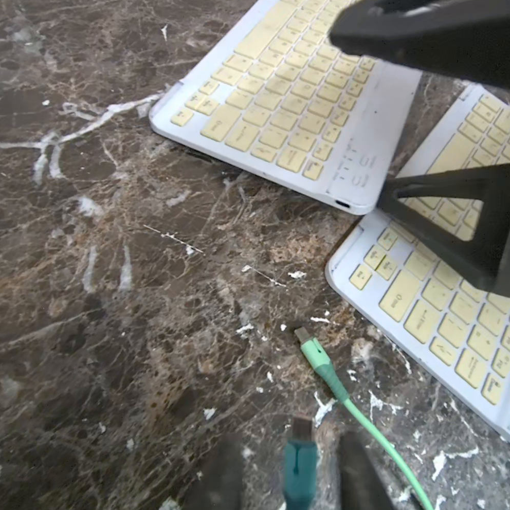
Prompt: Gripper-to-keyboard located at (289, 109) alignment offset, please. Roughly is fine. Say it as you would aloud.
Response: right zero centimetres; up six centimetres

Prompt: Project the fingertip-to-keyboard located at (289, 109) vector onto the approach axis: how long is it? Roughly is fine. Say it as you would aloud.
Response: twenty centimetres

